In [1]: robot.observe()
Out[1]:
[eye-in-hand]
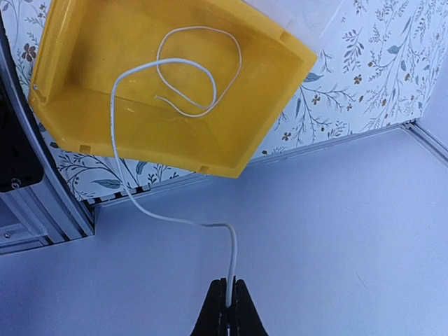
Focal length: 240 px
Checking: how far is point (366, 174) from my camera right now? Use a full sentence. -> Along the camera's viewing axis, point (366, 174) is 38 centimetres out.
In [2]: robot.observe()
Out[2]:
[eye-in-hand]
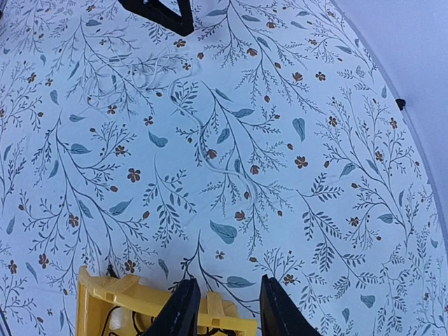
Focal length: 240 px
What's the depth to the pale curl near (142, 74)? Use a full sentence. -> The pale curl near (142, 74) appears at a camera distance of 29 centimetres.
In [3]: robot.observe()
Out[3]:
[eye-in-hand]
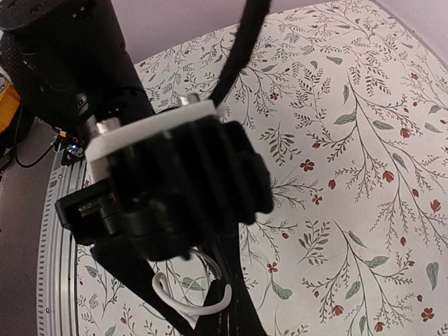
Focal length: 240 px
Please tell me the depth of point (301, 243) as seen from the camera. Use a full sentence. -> The depth at point (301, 243) is 24 centimetres.
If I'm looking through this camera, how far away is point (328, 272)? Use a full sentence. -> The estimated depth of point (328, 272) from the camera is 22 centimetres.
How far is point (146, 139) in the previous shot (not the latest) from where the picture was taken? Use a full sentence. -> Point (146, 139) in the previous shot (not the latest) is at a depth of 27 centimetres.
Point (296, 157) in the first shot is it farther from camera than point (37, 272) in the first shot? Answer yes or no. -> yes
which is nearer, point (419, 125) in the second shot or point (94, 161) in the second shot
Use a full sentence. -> Checking point (419, 125) in the second shot against point (94, 161) in the second shot, the one with less depth is point (94, 161) in the second shot.
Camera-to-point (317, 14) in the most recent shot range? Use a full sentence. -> Relative to the camera, point (317, 14) in the most recent shot sits at a depth of 43 centimetres.
